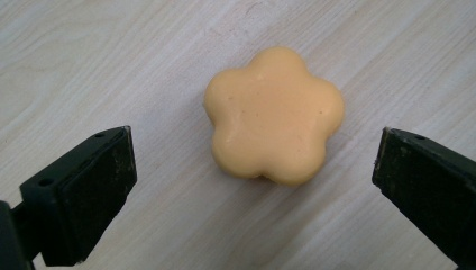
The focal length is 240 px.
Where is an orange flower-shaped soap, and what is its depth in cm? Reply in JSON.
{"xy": [275, 107], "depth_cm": 10.3}
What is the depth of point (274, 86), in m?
0.10
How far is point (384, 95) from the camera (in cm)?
13.6
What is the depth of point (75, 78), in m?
0.15
